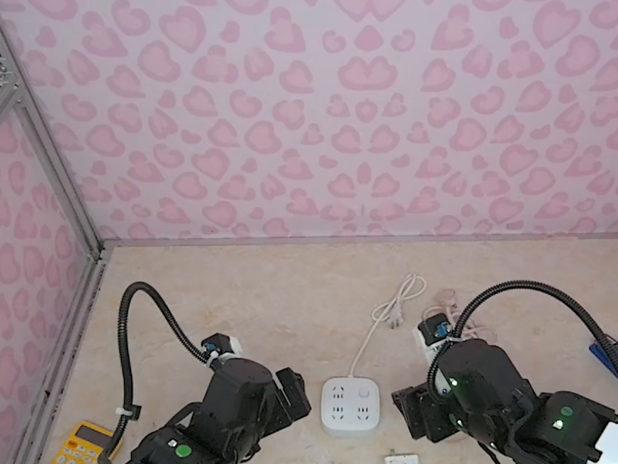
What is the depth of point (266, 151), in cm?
109.4
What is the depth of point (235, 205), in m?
1.20
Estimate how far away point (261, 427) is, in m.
0.65
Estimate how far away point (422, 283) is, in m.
1.15
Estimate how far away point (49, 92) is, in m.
1.00
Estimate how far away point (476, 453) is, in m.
0.93
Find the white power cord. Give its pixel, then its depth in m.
(384, 311), 1.094 m
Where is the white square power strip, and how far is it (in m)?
(350, 406), 0.951 m
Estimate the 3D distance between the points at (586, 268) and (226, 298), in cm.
75.2
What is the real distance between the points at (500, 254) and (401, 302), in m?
0.27
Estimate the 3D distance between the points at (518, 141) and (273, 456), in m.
0.73
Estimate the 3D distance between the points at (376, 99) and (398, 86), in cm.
4.8
